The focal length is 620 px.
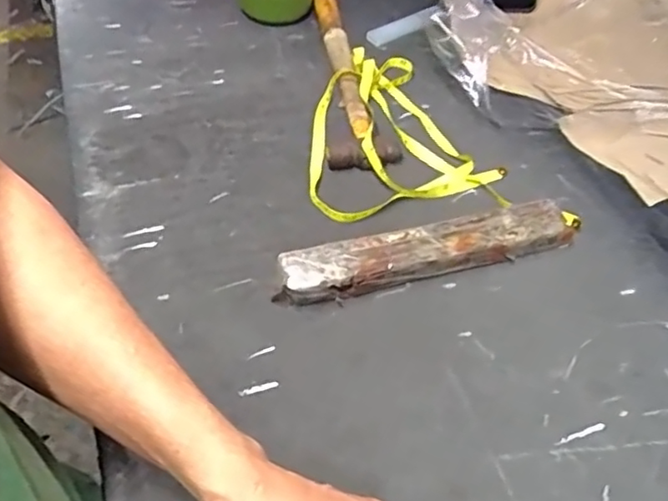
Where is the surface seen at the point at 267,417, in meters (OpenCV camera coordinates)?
(-0.049, 0.124, 0.460)

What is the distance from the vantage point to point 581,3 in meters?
0.907

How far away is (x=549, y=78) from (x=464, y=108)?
0.495ft

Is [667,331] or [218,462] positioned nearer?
[218,462]

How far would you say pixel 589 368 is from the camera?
0.497 m

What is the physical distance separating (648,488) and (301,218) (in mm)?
353

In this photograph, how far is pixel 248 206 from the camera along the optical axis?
1.937 ft

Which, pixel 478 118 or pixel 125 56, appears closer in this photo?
pixel 478 118

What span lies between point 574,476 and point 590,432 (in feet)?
0.125

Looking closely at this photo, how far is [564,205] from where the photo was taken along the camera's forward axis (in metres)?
0.601

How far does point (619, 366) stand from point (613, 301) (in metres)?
0.066

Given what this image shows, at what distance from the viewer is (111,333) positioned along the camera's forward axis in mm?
340

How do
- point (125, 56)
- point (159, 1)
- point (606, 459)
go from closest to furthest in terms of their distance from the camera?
point (606, 459) < point (125, 56) < point (159, 1)

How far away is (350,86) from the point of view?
69.0 centimetres

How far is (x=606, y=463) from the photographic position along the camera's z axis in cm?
45.3

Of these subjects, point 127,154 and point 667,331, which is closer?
point 667,331

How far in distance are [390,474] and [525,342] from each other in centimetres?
16.1

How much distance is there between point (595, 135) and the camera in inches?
27.30

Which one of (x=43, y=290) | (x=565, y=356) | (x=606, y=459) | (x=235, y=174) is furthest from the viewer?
(x=235, y=174)

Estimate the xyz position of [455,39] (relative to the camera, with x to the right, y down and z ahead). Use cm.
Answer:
(13.1, -22.8, 66.9)

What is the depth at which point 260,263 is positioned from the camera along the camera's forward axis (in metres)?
0.544

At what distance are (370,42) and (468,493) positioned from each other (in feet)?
1.821

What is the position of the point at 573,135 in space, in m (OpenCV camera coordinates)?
(0.266, -0.128, 0.689)
